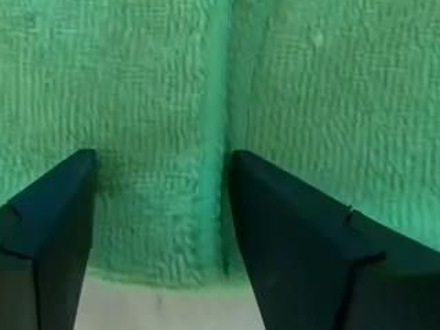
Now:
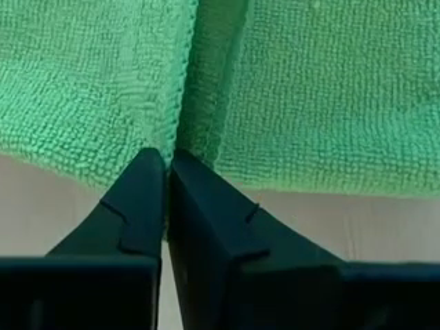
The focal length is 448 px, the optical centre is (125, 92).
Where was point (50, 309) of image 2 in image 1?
on the gripper
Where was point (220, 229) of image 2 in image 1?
on the gripper
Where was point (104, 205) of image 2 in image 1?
on the gripper
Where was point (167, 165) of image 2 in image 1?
on the gripper
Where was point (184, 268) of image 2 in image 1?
on the gripper
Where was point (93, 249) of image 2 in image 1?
on the gripper
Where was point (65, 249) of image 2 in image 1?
on the gripper
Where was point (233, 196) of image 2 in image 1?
on the gripper
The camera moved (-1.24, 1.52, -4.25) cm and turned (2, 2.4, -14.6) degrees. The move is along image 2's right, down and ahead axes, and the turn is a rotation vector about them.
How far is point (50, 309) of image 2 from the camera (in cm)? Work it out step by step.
Same point in image 1: it moves with the camera, so can't triangulate
Estimated depth ≈ 3.6 cm
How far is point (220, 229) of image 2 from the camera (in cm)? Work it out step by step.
Same point in image 1: it moves with the camera, so can't triangulate
Estimated depth ≈ 6.5 cm
